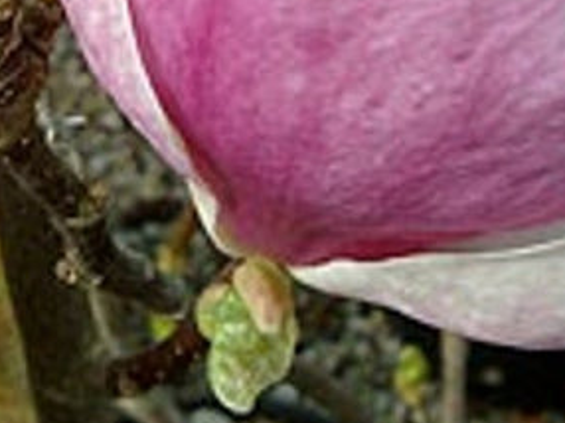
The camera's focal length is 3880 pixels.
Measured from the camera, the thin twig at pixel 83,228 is 18 in away.
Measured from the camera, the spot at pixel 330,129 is 16 in away.
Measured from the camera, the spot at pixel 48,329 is 20 in away.
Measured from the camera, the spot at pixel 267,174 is 16 in away.
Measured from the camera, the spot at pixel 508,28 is 15 in away.
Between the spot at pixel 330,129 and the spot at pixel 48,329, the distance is 5 in.
